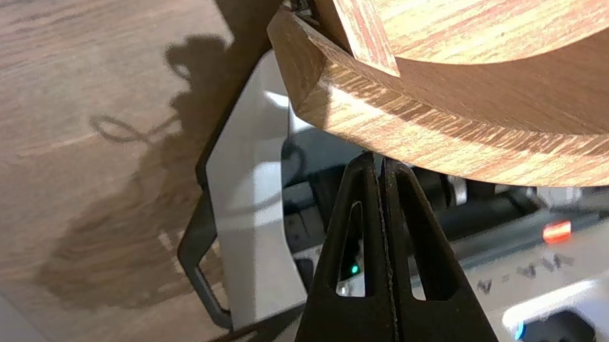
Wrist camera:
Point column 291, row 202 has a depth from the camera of 58.0 cm.
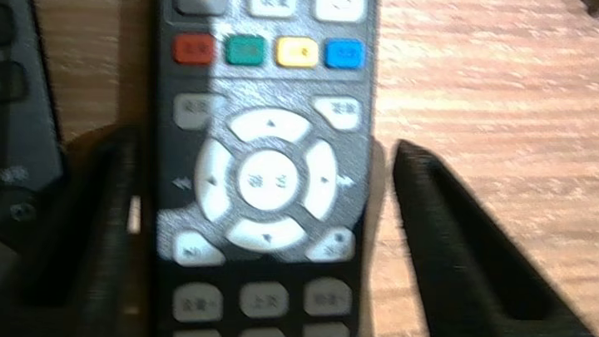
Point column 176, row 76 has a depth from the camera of 10.7 cm.
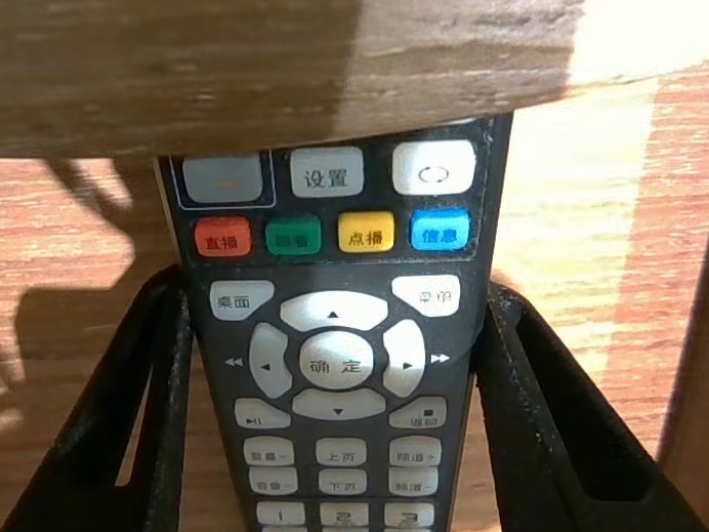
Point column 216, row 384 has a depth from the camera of 13.6 cm.
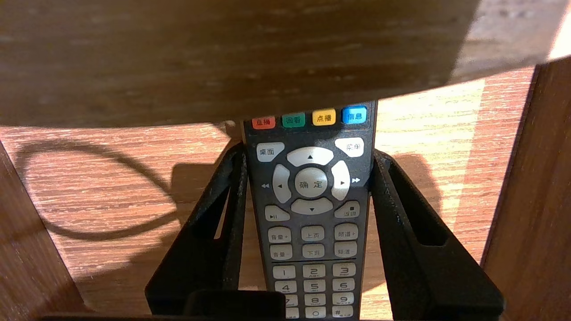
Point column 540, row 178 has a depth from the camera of 13.0 cm.
